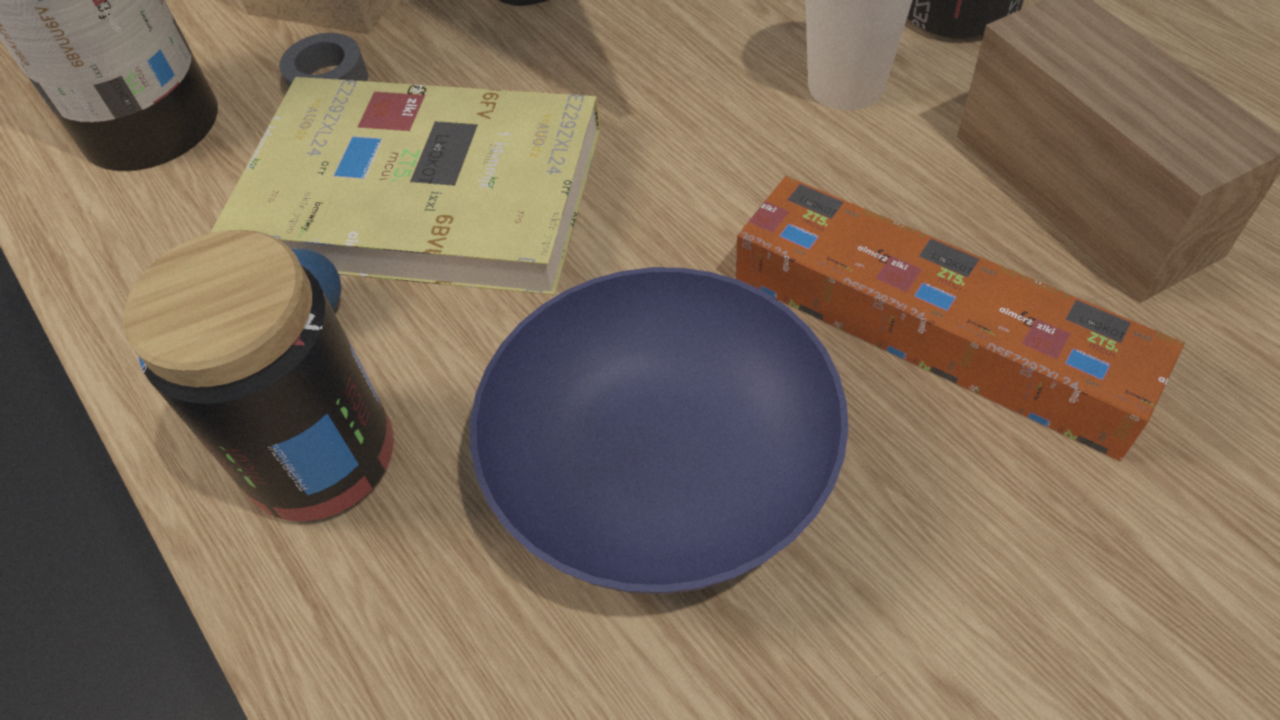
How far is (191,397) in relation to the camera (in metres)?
0.372

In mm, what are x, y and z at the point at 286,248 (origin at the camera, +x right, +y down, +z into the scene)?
(-139, -44, 388)

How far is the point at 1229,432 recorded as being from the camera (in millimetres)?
458

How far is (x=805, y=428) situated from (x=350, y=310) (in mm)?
252

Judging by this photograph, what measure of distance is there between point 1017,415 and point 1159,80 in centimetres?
17.9

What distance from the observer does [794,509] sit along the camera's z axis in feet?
1.394

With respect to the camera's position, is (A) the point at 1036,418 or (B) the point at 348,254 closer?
(A) the point at 1036,418

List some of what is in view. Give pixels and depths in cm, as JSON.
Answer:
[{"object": "box", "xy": [959, 315], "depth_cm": 46.0}, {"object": "block", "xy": [1116, 142], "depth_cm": 47.0}]

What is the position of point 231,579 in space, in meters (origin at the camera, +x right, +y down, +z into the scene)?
(-0.185, 0.099, 0.448)

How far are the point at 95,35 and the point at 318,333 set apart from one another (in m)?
0.278

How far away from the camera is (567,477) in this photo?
1.513 ft

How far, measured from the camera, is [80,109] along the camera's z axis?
56.7 cm

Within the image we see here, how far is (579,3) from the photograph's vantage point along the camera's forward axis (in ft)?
2.210

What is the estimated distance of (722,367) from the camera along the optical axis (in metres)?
0.485

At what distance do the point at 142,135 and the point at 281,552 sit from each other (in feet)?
0.955

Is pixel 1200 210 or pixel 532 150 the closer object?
pixel 1200 210

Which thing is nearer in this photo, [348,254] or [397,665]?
[397,665]

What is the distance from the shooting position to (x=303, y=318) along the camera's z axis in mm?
380
